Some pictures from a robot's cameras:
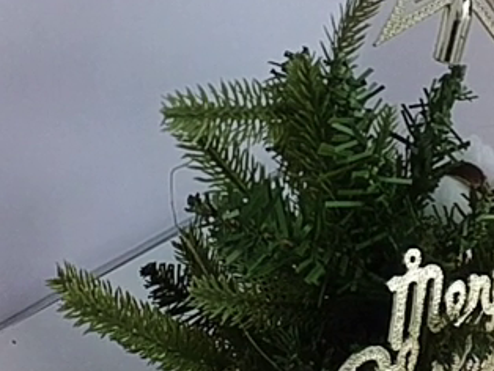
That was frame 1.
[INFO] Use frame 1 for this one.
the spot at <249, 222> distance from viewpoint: 17.3 centimetres.
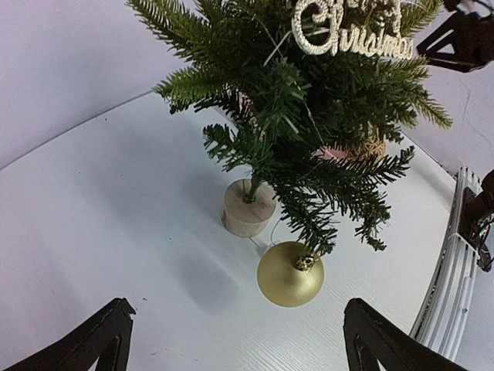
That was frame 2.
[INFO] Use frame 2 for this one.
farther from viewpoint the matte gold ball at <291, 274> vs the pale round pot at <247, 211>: The pale round pot.
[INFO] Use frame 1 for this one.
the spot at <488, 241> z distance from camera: 20.4 centimetres.
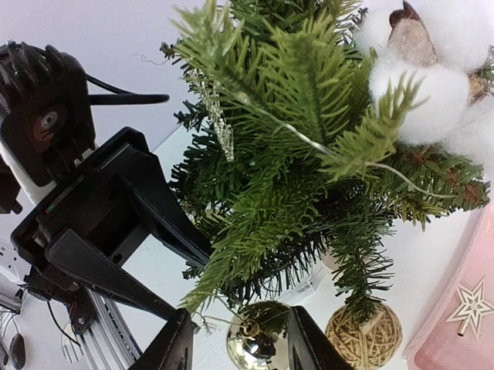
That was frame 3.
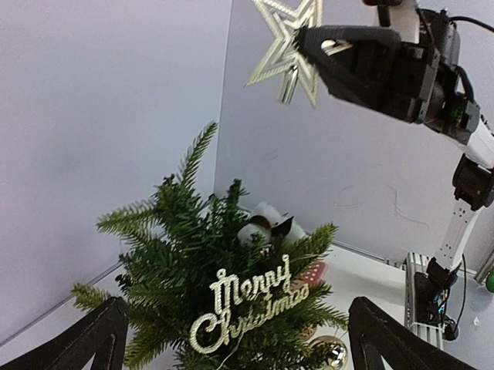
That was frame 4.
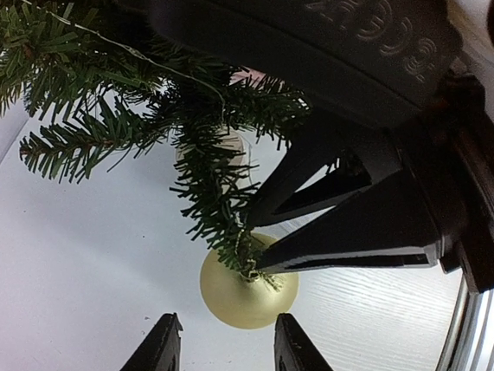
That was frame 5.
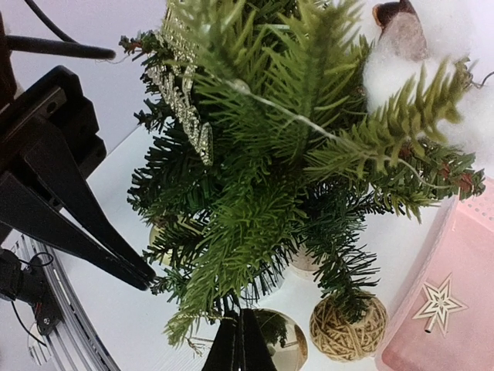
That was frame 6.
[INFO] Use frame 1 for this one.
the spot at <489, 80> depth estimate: 74.0 centimetres.
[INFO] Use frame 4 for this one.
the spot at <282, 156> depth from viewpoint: 83.1 centimetres.
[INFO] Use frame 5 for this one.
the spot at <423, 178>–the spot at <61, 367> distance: 40.5 centimetres.
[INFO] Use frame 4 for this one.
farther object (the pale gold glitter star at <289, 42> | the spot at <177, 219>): The spot at <177, 219>.
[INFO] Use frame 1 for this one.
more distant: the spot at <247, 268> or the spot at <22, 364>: The spot at <22, 364>.
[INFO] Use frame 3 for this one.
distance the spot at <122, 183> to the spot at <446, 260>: 39.3 centimetres.
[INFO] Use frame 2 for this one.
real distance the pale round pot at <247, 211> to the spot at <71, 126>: 41.8 centimetres.
